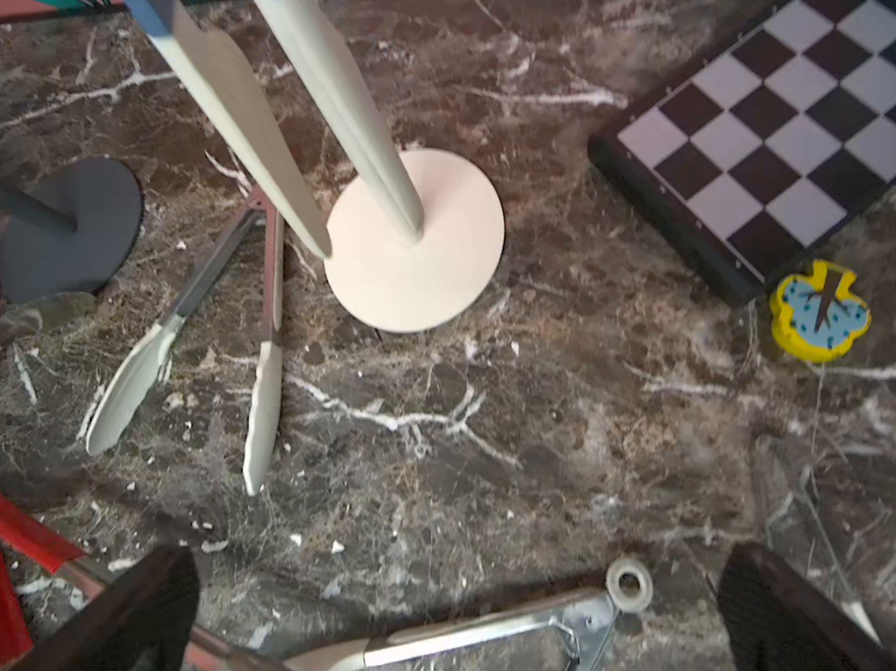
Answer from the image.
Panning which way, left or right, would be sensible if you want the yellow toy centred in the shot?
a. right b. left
a. right

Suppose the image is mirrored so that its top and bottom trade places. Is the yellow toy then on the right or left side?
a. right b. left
a. right

